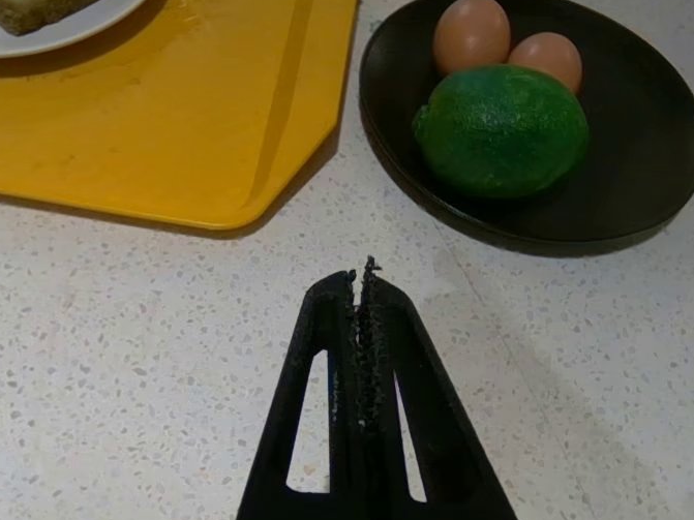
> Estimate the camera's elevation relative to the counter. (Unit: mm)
Approximately 280 mm
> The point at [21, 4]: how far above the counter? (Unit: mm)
Approximately 20 mm
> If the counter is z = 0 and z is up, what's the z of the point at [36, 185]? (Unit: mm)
Approximately 0 mm
